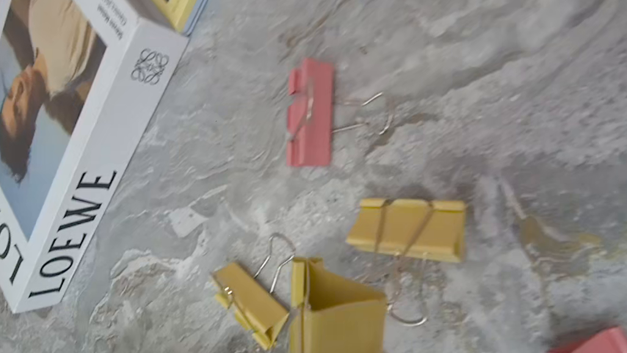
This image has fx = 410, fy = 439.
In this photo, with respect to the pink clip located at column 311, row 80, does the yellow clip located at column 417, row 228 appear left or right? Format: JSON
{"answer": "right"}
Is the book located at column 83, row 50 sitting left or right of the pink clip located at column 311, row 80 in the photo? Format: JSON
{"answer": "left"}
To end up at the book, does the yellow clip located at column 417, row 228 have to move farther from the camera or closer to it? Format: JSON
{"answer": "farther"}
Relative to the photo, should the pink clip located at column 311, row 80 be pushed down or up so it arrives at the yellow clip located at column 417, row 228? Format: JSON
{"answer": "down"}
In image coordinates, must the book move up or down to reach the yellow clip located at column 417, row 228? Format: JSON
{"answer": "down"}
